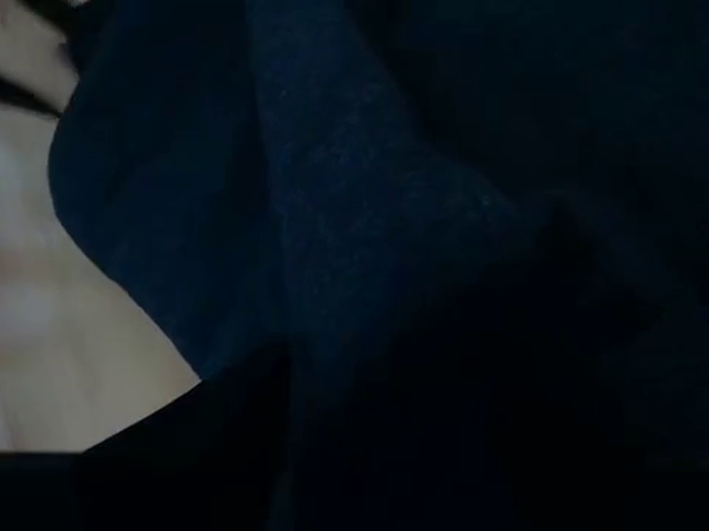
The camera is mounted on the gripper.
The surface at (67, 447): less than 50 cm from camera?
=> yes
How much distance lies between the surface at (49, 339) and the surface at (37, 137), point to point? Round it.
=> Roughly 11 cm.
When you look at this picture and think about how far things are from the camera, which would you say is nearer, the surface at (36, 77) or the surface at (121, 401)?
=> Closer: the surface at (121, 401)
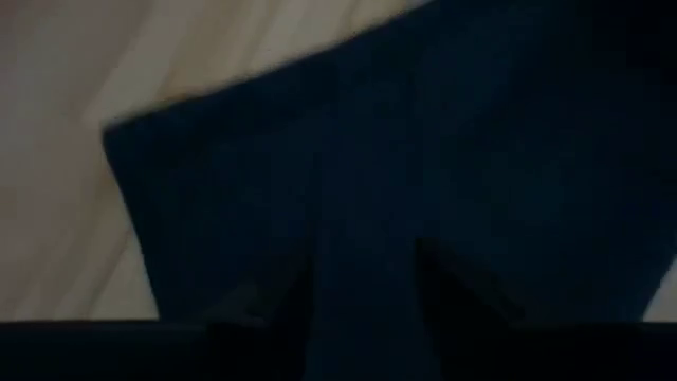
The surface at (208, 197): less than 30 cm from camera?
=> yes
How much distance lies between the surface at (80, 180) and the surface at (93, 22), point to point? Round it.
=> Roughly 8 cm.
When you look at this picture and think about how far things are from the camera, which would you say is nearer, the surface at (385, 96) or the surface at (394, 285)?
=> Closer: the surface at (394, 285)
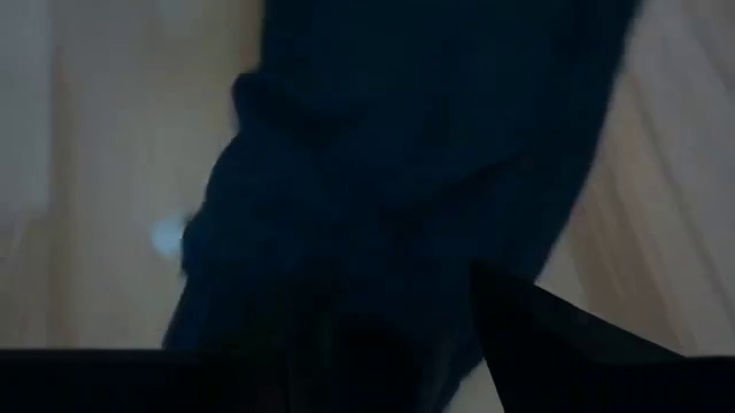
The surface at (589, 271): less than 7.4 cm from camera?
=> no
How much distance lies between the surface at (272, 239) and the surface at (80, 242), point to point? Round it.
=> Roughly 11 cm.
When you look at this picture and think about how far things are from the camera, which would you say is nearer, the surface at (80, 242) or the surface at (480, 259)?
=> Closer: the surface at (480, 259)
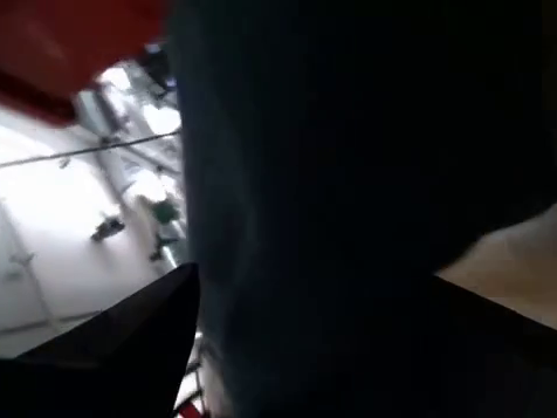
The surface at (243, 319): less than 20 cm from camera?
=> yes
How much distance lies between the surface at (243, 319) and the surface at (205, 223), point to point? Round it.
=> Roughly 3 cm.
